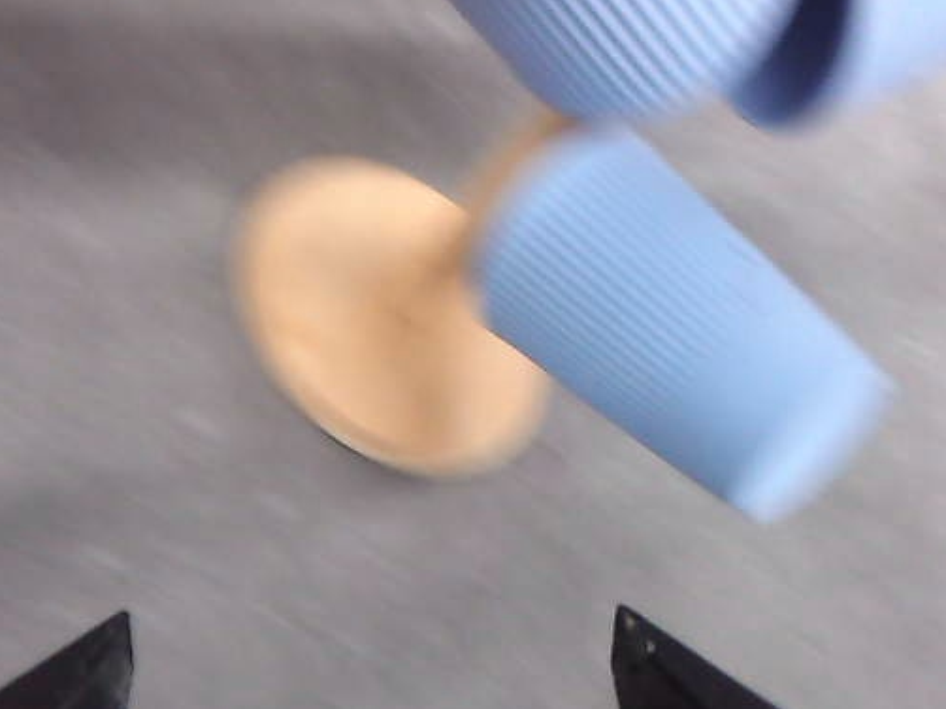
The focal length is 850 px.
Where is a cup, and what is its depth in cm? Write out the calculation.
Pixel: (617, 278)
Opposite edges: (608, 415), (745, 240)
Span in the image = sqrt((745 - 608)^2 + (415 - 240)^2) = 222 px
Real span ≈ 6.6 cm
Depth = focal length * real span / span in the image = 850 * 6.6 / 222 = 25.3 cm
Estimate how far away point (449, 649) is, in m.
0.36
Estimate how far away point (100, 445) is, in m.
0.33
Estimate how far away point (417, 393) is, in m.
0.39
